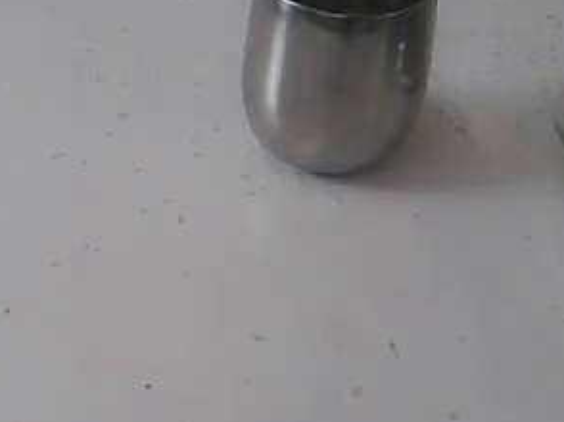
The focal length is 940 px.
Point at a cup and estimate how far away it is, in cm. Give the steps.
Location: (338, 54)
Edge pixels: (244, 45), (431, 66)
Apparent span = √((431 − 244)² + (66 − 45)²) = 188 px
Real span ≈ 7.6 cm
Distance from the camera = focal length × real span / apparent span = 940 × 7.6 / 188 = 38.0 cm
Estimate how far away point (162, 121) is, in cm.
43.0
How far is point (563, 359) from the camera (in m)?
0.329
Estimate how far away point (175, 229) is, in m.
0.375
